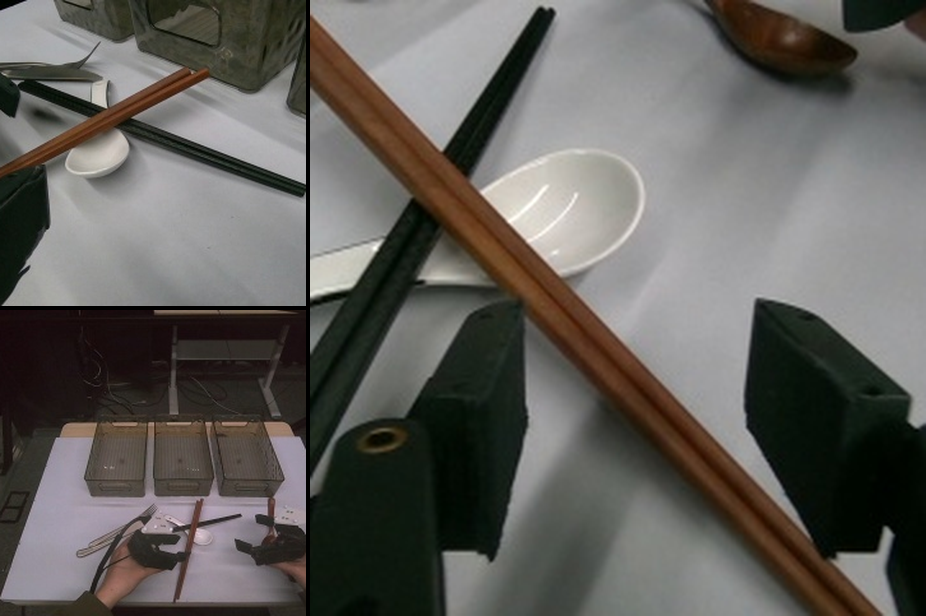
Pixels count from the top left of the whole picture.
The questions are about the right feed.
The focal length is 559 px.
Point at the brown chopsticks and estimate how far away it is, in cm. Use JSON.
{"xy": [560, 301], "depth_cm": 13.2}
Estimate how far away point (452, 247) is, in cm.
15.2
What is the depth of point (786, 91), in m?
0.244
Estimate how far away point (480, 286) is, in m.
0.151
